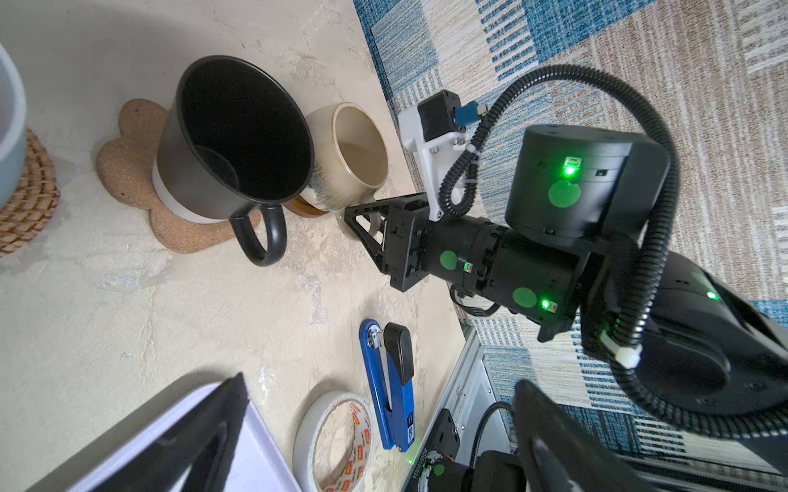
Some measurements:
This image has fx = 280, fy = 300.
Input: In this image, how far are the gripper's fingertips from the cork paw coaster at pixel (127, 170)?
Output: My estimate: 23.6cm.
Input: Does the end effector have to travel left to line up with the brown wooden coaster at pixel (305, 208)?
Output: Yes.
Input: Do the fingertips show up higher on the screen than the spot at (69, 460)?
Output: Yes.
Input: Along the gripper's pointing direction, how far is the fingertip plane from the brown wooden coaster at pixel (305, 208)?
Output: 23.8cm more.
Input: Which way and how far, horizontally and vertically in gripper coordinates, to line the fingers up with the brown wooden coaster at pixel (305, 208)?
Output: Move 8.1cm to the left and 2.6cm down.
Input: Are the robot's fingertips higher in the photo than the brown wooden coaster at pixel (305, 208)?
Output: No.
